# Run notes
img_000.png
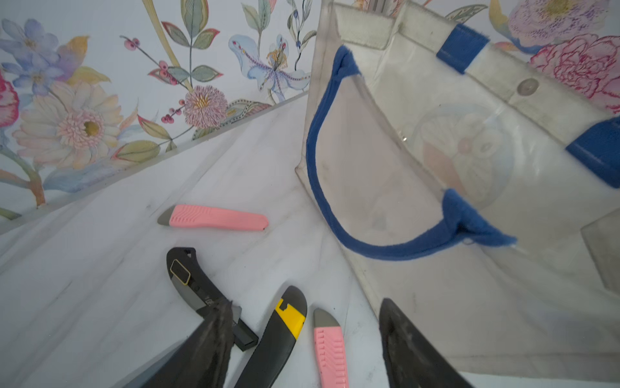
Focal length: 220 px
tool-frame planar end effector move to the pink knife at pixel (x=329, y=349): 25 mm to the right, 179 mm down
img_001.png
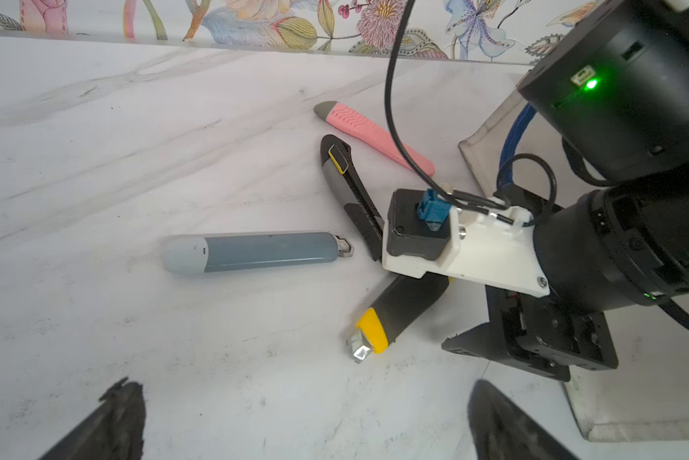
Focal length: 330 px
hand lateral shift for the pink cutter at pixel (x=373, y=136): 76 mm to the right
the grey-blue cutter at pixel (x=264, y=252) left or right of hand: left
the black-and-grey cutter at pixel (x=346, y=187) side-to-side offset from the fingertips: 38 mm to the right
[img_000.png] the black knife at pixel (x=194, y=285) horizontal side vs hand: left
